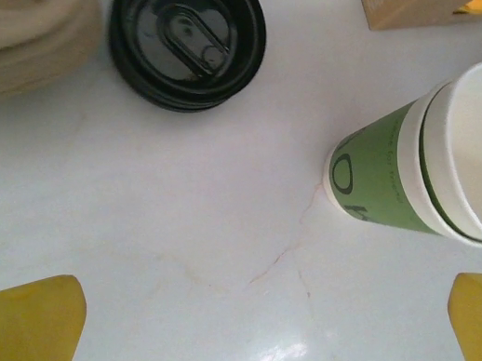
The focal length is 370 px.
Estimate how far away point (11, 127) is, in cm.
20.8
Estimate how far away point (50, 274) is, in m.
0.20
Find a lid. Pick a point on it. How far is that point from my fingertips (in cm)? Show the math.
Where the fingertips would meet: pixel (266, 293), depth: about 9.4 cm
Lid: pixel (188, 27), depth: about 22.1 cm
Ahead = object depth - fingertip depth = 22.1 - 9.4 = 12.7 cm
Right of the fingertips: about -4.5 cm
Down from the fingertips: about -11.4 cm
Distance = sqrt(ahead^2 + right^2 + down^2) = sqrt(12.7^2 + (-4.5)^2 + (-11.4)^2) = 17.6 cm
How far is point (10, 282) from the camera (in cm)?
19.8
